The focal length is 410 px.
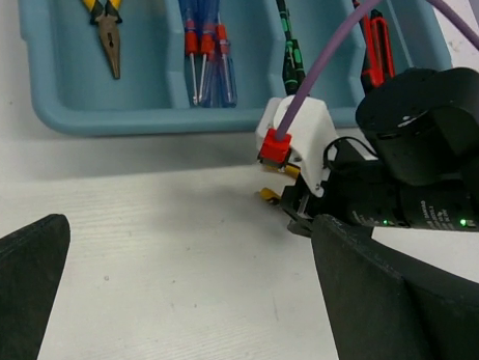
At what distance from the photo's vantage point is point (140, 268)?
0.379 meters

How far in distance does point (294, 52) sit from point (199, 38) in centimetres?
13.8

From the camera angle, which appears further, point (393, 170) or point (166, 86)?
point (166, 86)

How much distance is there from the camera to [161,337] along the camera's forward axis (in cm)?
37.2

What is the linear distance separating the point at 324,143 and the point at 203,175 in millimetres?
151

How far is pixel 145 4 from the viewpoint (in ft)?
1.384

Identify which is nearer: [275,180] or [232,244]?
[232,244]

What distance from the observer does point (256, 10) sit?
0.459 m

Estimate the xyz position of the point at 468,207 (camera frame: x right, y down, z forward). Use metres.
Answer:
(0.145, 0.018, 0.269)

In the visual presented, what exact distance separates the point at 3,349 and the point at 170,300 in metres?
0.296

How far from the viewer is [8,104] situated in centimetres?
36.1

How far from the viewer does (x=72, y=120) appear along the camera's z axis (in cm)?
29.4

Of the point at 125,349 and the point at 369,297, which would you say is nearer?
the point at 369,297

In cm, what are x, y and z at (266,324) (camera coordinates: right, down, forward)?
(2.7, 15.0, 42.4)

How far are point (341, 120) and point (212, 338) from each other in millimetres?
257

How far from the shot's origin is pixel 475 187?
252mm

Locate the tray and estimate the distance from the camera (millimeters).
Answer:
(36, 27), 301 millimeters

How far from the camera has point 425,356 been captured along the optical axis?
76mm
